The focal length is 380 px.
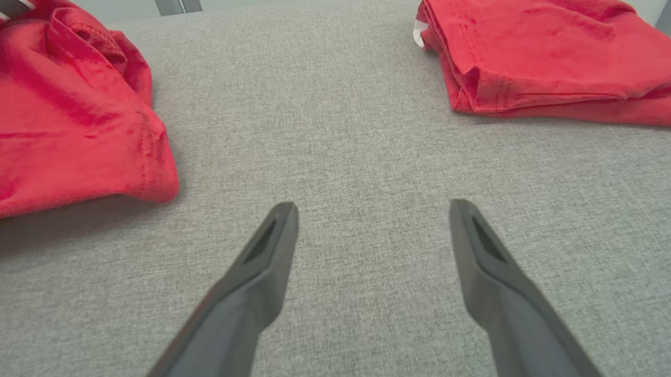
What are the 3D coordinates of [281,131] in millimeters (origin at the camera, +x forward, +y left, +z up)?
(225, 32, 33)

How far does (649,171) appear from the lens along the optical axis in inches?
7.66

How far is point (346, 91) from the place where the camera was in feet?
0.813

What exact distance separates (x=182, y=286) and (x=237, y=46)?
0.203 m

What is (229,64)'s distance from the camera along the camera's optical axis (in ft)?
0.913

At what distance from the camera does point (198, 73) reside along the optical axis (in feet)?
0.897

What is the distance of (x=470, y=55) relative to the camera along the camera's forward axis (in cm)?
22.8

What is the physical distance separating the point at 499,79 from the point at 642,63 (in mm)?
103

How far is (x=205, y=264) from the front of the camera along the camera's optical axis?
0.174 m

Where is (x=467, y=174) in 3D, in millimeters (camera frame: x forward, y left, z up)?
(198, -70, 7)

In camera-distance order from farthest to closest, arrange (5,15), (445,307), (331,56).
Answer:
1. (331,56)
2. (5,15)
3. (445,307)

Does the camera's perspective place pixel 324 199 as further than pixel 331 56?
No

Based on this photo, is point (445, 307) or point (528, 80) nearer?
point (445, 307)

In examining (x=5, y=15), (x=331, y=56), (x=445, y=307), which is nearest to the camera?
(x=445, y=307)

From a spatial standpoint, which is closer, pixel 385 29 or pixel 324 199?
pixel 324 199

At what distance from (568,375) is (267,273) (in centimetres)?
6.0

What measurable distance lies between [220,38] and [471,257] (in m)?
0.293

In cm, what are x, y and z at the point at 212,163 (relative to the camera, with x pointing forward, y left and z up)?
(21.3, 6.8, 1.4)

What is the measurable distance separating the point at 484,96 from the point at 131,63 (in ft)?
0.709

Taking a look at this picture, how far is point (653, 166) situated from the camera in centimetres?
19.7

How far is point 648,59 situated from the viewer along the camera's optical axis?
221 millimetres

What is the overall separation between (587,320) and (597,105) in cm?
13.2

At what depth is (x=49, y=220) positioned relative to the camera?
19.5 centimetres
